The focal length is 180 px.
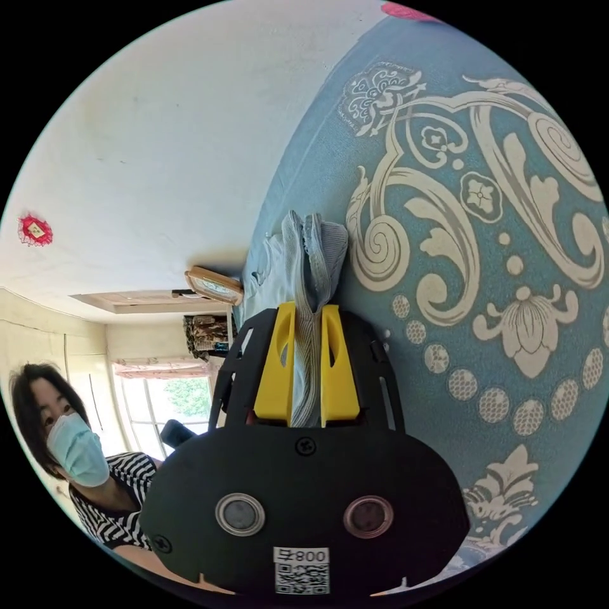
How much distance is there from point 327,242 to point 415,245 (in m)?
0.084

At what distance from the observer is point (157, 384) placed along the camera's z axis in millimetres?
2763

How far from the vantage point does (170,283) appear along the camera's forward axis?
1.151 meters

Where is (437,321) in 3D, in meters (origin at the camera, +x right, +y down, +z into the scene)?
(0.092, 0.009, 0.108)

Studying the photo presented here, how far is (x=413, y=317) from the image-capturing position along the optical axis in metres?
0.126

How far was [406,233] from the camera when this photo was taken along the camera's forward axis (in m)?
0.125

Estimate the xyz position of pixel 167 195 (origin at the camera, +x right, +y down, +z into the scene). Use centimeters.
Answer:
(-45.1, -36.3, 38.6)

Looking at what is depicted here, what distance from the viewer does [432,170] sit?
0.090m

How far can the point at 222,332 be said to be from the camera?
100.87 inches

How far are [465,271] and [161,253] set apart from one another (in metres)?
1.115

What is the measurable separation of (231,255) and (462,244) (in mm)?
1030

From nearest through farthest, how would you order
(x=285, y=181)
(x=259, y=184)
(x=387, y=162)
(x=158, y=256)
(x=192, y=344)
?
(x=387, y=162)
(x=285, y=181)
(x=259, y=184)
(x=158, y=256)
(x=192, y=344)

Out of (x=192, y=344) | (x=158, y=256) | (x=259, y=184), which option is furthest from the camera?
(x=192, y=344)

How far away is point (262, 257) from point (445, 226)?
1.779 feet

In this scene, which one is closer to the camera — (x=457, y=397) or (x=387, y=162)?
(x=457, y=397)

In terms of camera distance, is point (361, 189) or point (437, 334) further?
point (361, 189)

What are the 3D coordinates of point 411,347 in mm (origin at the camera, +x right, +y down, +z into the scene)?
(83, 31, 128)

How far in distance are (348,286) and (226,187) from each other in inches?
20.90

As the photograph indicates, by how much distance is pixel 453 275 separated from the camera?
0.310 feet

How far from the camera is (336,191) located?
0.199 meters

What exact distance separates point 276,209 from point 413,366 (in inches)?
17.91

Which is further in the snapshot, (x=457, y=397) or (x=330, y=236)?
(x=330, y=236)

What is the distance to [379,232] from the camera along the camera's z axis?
0.495ft
